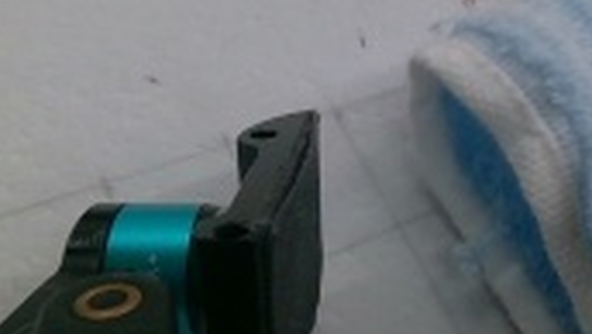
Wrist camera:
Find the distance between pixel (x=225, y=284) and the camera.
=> Depth: 0.071 metres.
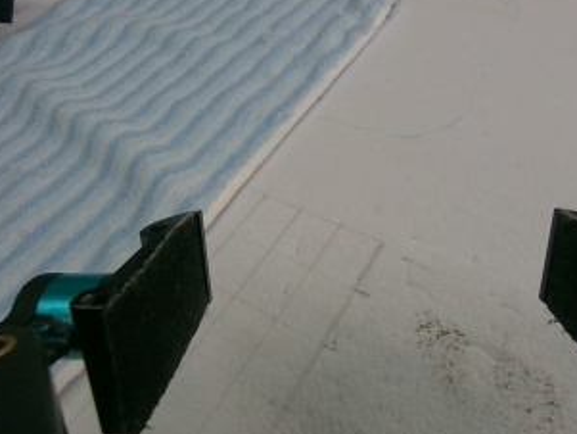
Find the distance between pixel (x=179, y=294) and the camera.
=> Depth: 0.089 metres.
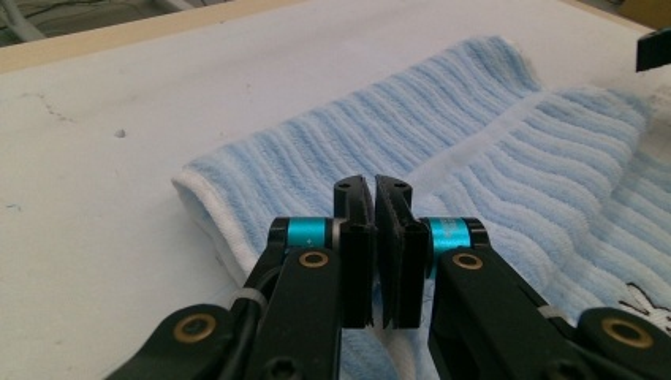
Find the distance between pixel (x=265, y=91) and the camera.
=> Depth: 0.234 metres.
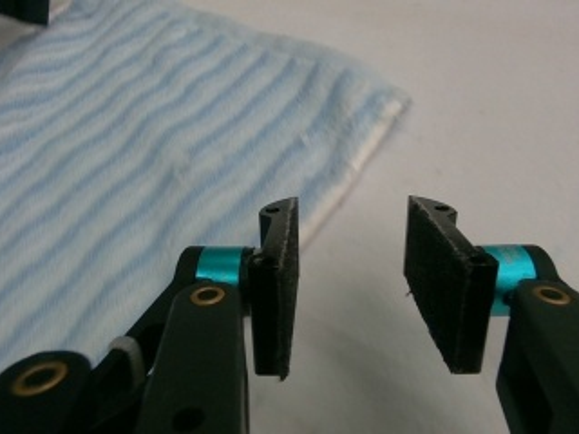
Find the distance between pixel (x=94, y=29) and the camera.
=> Depth: 0.263 metres.
